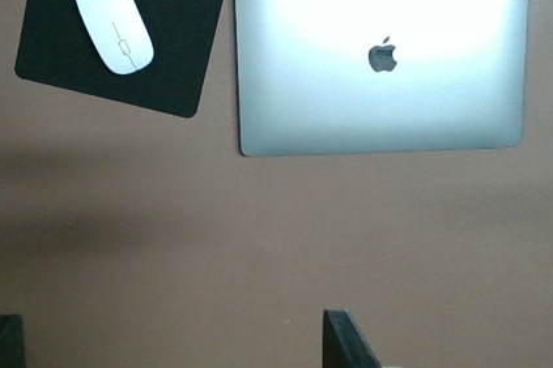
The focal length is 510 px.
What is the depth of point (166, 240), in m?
0.579
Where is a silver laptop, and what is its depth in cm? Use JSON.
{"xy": [370, 51], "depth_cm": 53.0}
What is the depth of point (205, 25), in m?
0.540
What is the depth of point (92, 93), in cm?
55.6
